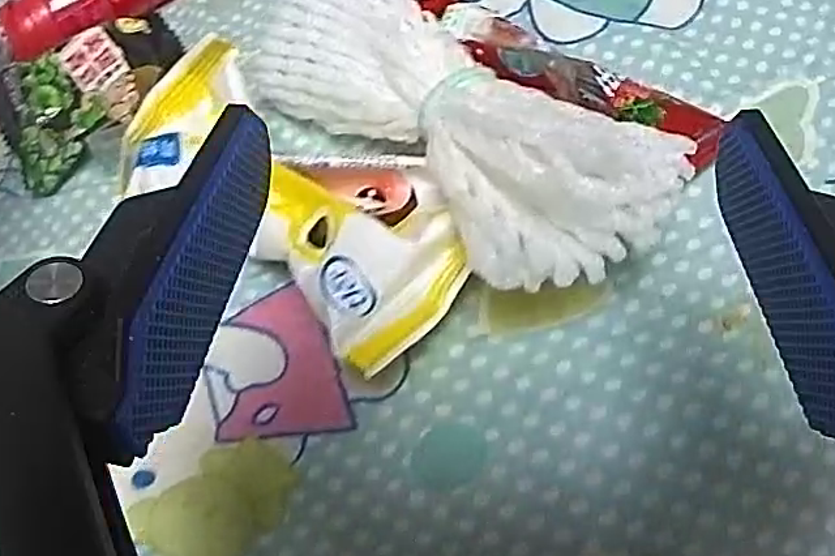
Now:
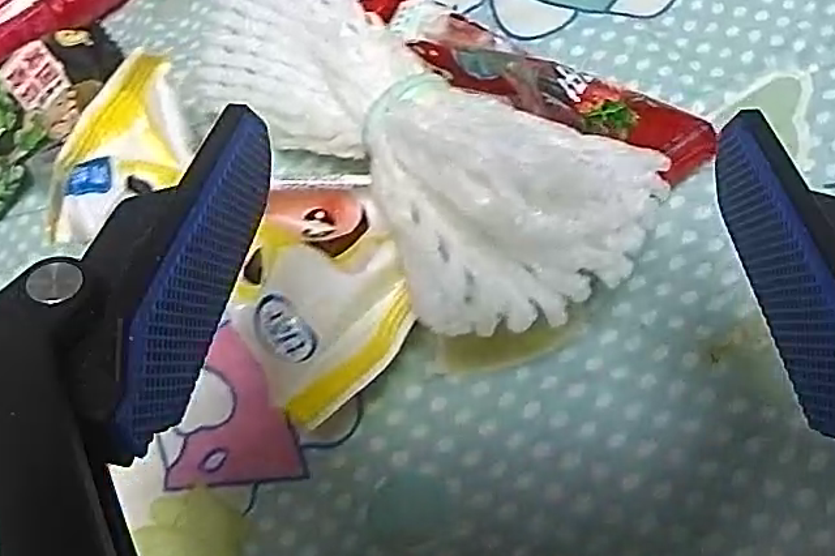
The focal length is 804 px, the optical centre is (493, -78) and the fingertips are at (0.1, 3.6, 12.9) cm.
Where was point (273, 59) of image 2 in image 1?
[333, 50]
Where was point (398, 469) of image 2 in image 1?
[441, 419]
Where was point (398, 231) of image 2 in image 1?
[453, 202]
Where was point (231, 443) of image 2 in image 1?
[282, 398]
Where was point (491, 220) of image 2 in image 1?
[543, 189]
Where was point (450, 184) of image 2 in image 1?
[506, 158]
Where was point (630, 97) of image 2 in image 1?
[658, 95]
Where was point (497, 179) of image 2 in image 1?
[551, 151]
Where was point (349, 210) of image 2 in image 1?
[398, 189]
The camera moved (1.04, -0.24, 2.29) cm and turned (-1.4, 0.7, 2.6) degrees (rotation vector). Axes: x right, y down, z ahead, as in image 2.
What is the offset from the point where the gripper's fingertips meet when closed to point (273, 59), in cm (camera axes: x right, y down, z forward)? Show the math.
In image 1: (333, 50)
Lens distortion: too large to triangulate
Depth by eye ≈ 20.0 cm
Right of the camera ≈ -5.7 cm
Down from the camera ≈ 3.5 cm
From the fingertips = (right, down, depth) − fingertips = (-5.7, 3.5, 20.0) − (0.1, 3.6, 12.9) = (-5.8, -0.1, 7.1) cm
Would the fingertips close on that exact spot? no
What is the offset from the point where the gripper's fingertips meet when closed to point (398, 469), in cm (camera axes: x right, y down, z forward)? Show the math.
In image 1: (441, 419)
Lens distortion: too large to triangulate
Depth by eye ≈ 13.1 cm
Right of the camera ≈ -1.9 cm
Down from the camera ≈ 10.8 cm
From the fingertips = (right, down, depth) − fingertips = (-1.9, 10.8, 13.1) − (0.1, 3.6, 12.9) = (-2.0, 7.2, 0.2) cm
Would the fingertips close on that exact spot? no
